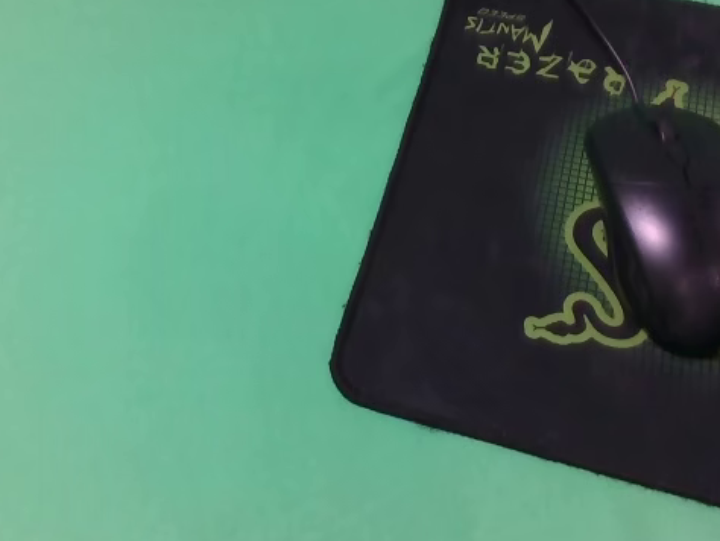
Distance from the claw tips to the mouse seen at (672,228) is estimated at 27.1 cm.
